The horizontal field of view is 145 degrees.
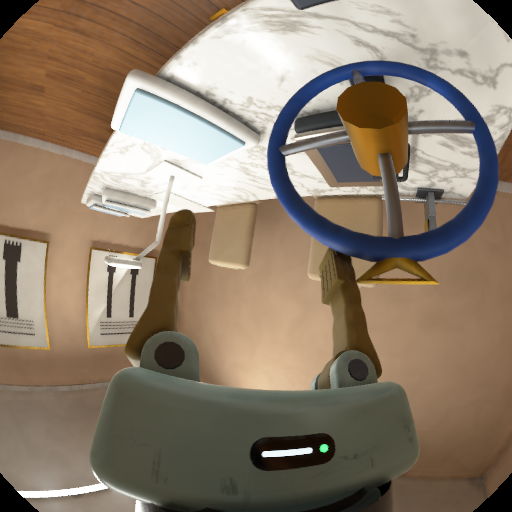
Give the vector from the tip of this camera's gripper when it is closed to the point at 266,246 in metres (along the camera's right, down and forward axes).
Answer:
(0.115, -0.099, 2.157)

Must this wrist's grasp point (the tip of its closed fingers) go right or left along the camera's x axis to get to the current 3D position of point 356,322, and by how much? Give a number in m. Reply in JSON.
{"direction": "right", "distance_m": 0.042}

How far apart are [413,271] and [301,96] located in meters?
0.173

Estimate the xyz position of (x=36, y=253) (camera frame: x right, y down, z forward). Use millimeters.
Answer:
(-2468, -28, 1301)

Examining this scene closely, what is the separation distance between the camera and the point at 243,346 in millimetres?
2299

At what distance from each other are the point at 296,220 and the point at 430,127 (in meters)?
0.124

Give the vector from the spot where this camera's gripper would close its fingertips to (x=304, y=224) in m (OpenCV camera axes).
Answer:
(0.028, -0.012, -0.005)

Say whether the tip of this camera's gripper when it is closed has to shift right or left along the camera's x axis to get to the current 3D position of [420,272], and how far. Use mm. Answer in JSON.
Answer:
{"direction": "right", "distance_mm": 85}

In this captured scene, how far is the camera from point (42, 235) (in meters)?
1.390

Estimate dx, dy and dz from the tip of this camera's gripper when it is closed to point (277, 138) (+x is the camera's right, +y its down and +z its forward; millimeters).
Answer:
(14, -93, 18)

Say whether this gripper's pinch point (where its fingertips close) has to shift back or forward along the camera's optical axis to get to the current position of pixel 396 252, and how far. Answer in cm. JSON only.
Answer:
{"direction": "back", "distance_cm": 4.2}

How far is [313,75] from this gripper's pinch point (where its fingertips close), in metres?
0.315

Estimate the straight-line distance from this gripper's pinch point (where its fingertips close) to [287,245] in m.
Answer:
2.028

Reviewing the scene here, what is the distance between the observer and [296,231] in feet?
6.857

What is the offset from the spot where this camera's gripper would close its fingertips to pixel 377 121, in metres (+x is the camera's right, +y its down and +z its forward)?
(0.065, -0.068, -0.053)

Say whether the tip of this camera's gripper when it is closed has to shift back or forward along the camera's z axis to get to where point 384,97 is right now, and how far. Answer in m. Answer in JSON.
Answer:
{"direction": "back", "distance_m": 0.057}

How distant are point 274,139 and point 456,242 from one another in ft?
0.511

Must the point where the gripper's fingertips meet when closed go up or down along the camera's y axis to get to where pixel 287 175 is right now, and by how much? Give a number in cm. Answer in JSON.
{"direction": "up", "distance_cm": 5.5}

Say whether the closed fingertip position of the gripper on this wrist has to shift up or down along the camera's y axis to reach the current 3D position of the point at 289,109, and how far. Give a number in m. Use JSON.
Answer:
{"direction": "up", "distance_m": 0.126}

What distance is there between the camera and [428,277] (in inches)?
3.19
